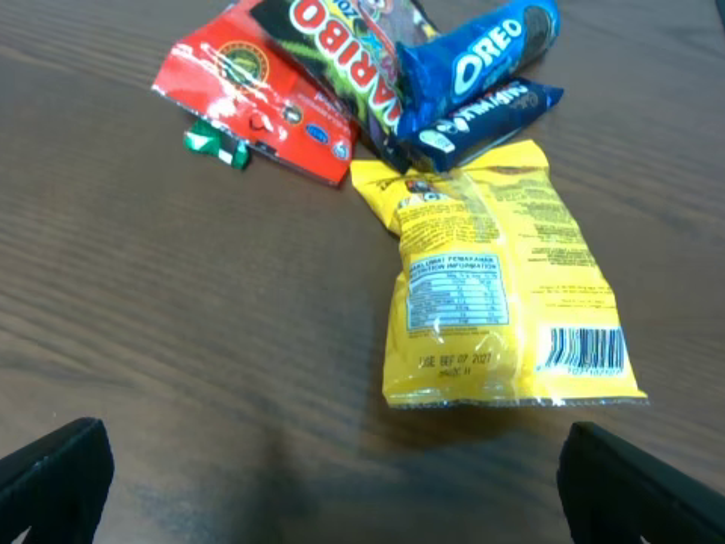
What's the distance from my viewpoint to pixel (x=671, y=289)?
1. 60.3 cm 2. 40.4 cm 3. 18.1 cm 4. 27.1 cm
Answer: 4
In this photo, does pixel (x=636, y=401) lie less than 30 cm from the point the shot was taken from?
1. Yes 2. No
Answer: 1
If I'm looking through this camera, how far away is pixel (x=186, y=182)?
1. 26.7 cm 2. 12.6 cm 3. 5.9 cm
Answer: 1
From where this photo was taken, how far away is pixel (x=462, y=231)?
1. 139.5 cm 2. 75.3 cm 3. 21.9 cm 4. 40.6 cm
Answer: 3
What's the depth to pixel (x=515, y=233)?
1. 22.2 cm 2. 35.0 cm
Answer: 1
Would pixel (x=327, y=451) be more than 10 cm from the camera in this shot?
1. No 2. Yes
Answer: 2
